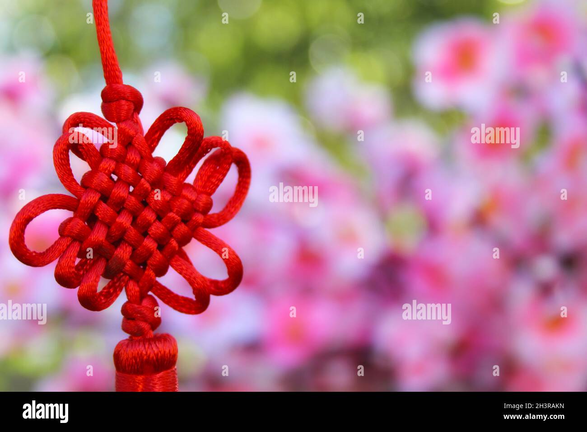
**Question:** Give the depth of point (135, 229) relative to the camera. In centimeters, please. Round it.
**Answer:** 17

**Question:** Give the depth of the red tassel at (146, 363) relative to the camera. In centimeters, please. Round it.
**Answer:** 17

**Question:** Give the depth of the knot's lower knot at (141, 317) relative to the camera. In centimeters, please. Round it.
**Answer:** 17

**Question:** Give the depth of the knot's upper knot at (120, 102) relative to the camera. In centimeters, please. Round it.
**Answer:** 17

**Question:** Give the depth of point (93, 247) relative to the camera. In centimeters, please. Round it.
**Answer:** 16

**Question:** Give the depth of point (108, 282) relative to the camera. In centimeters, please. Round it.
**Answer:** 17

